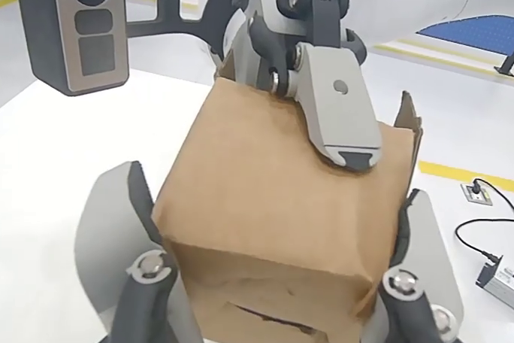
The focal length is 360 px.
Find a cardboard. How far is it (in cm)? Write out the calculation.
Position in the image: (282, 241)
Edges: (165, 181), (394, 239)
Size in pixels = √((394 - 165)² + (239 - 181)²) = 236 px
Physical size ≈ 6.9 cm
Depth = focal length · physical size / size in pixels = 360 · 6.9 / 236 = 10.5 cm
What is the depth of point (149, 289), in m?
0.081
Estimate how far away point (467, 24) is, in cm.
275.3
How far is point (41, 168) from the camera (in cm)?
39.3
